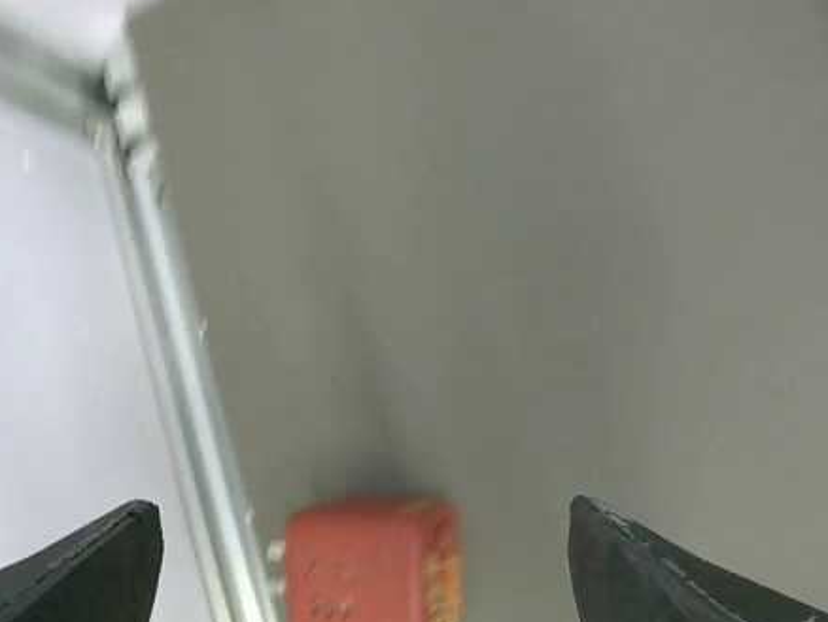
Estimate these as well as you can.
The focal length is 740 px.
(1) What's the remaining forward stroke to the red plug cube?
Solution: 5.5 centimetres.
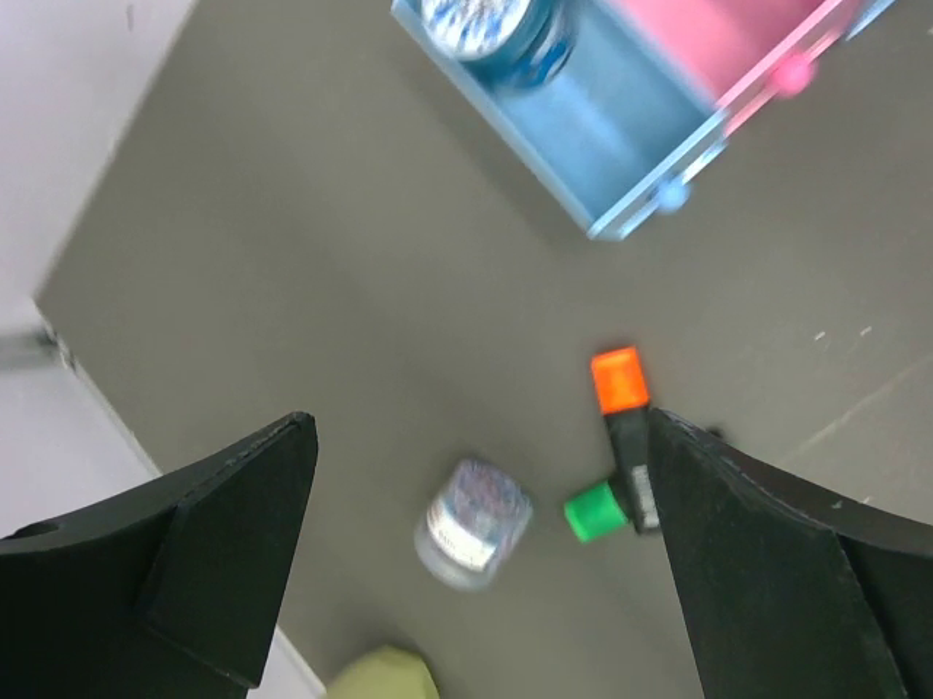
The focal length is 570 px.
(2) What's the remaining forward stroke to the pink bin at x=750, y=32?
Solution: 23.9 centimetres.
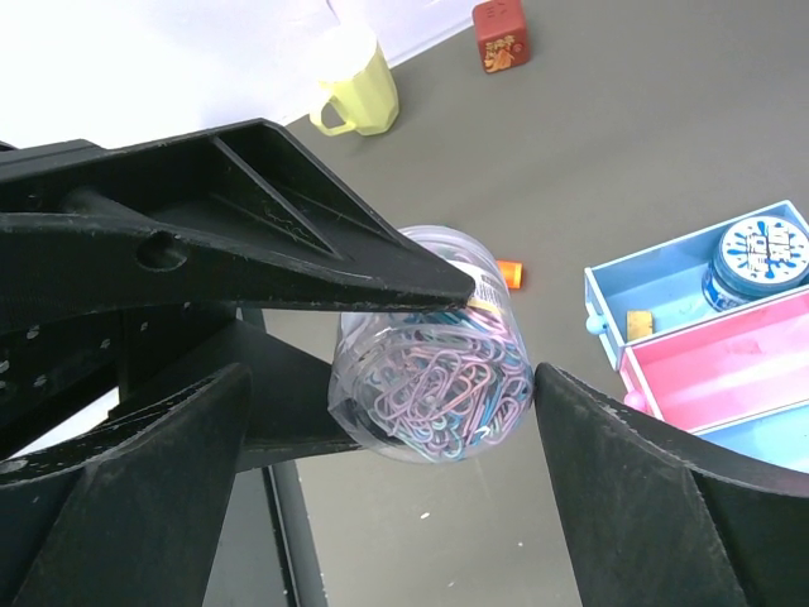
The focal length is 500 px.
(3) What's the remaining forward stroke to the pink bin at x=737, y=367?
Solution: 15.2 centimetres.
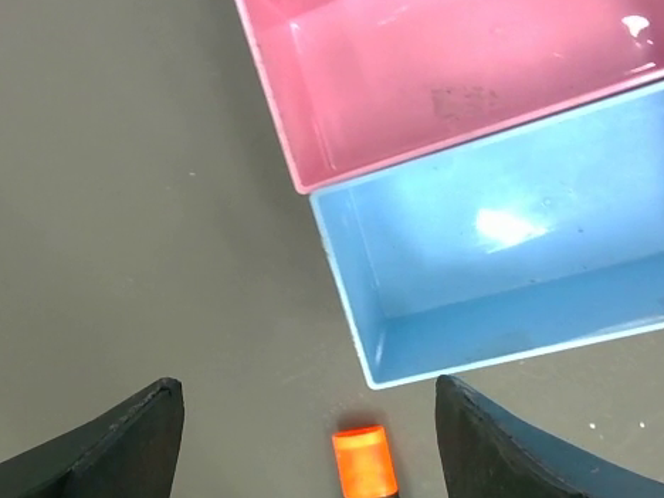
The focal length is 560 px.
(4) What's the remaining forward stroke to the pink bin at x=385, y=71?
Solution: 15.1 centimetres.
